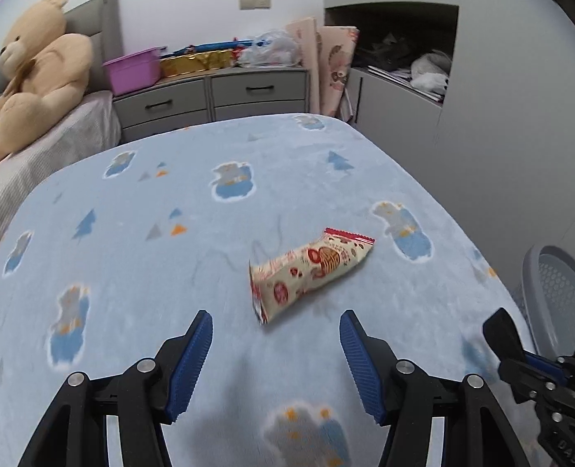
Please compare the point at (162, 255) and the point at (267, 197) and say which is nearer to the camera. That would be the point at (162, 255).
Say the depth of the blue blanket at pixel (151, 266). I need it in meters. Estimated at 0.204 m.
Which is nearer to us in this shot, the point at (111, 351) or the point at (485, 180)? Looks like the point at (111, 351).
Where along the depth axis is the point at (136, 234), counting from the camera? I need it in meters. 0.233 m or so.
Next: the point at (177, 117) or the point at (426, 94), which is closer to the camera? The point at (426, 94) is closer.
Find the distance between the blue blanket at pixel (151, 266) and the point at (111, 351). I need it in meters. Roughly 0.086 m in a straight line.
